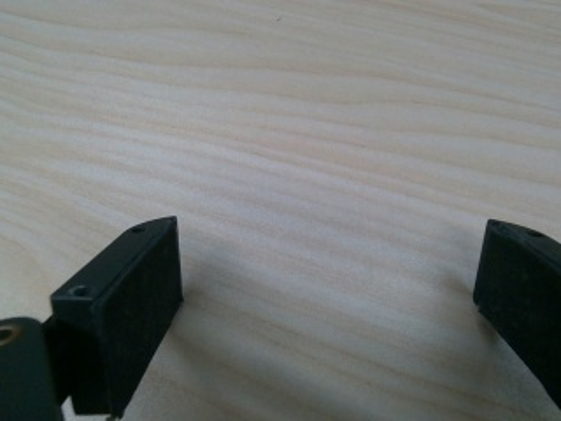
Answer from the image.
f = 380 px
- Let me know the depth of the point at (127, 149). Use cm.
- 12.8 cm from the camera.
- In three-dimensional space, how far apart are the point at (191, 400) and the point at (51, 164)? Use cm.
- About 8.8 cm.
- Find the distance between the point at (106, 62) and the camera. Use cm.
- It's 14.9 cm away.
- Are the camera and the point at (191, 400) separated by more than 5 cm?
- Yes.
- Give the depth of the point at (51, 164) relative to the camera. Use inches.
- That's 4.9 in.
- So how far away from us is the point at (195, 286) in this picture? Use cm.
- Somewhere near 10.4 cm.
